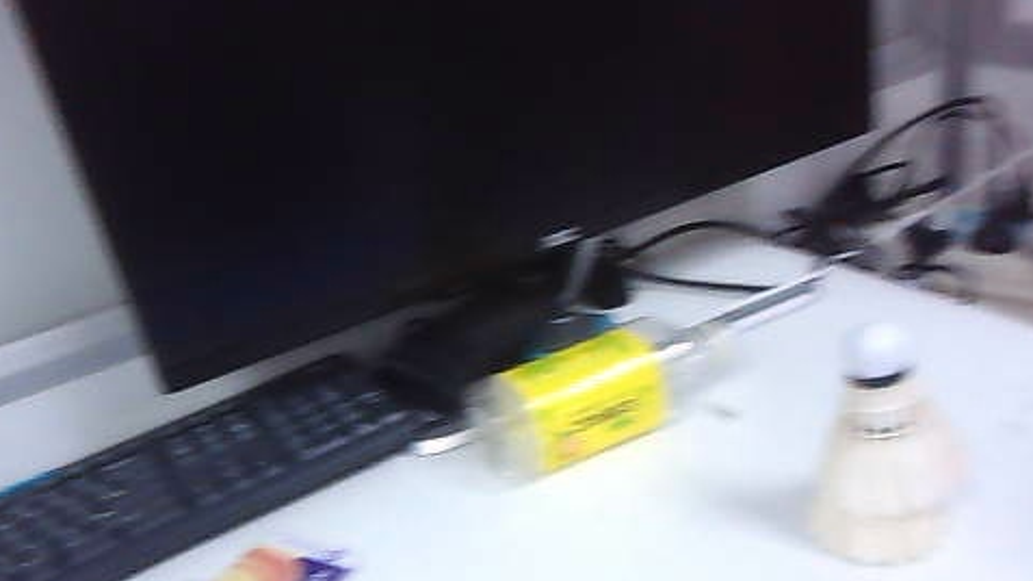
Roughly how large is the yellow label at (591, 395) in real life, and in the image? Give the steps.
Actual size: about 8.3 cm
Opposite edges: (531, 420), (659, 368)
Size in the image = sqrt((659 - 531)^2 + (420 - 368)^2) = 138 px
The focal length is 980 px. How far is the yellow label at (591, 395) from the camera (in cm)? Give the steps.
Distance from the camera = focal length * actual size / size in the image = 980 * 8.3 / 138 = 58.9 cm
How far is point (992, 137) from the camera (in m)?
0.841
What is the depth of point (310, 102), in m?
0.552
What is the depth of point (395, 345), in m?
0.687
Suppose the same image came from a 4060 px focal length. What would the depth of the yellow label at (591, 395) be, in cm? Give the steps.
Distance from the camera = focal length * actual size / size in the image = 4060 * 8.3 / 138 = 244.2 cm
